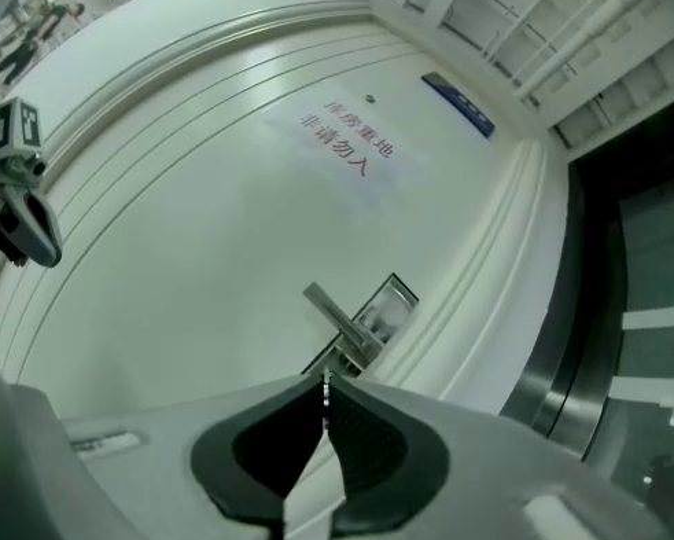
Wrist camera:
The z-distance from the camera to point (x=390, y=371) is 30.7 cm.
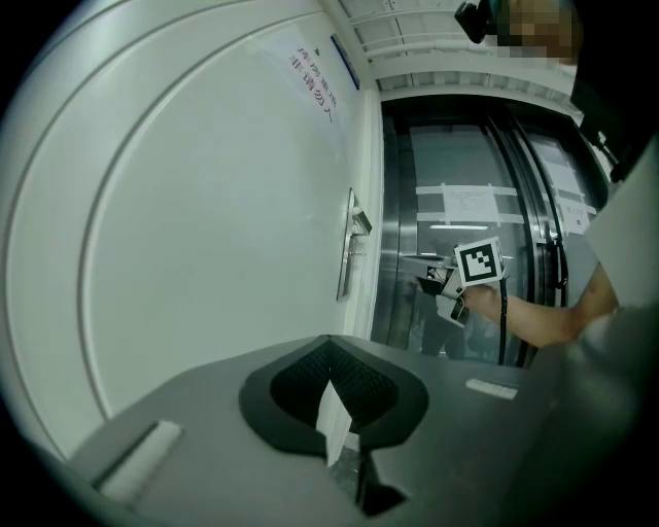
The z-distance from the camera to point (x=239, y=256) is 16.7 cm.
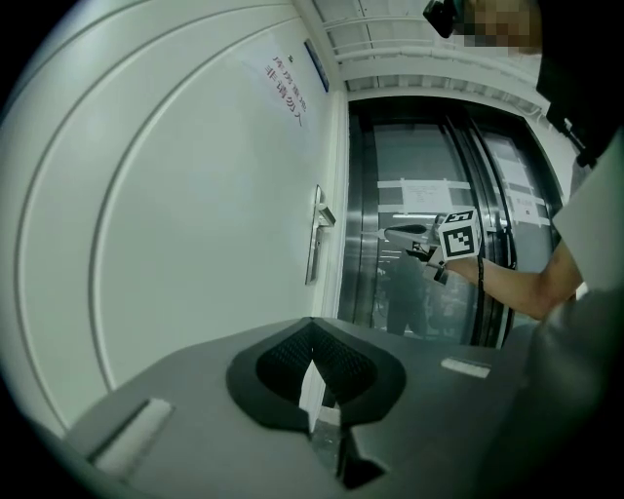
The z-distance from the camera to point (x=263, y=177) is 25.5 cm.
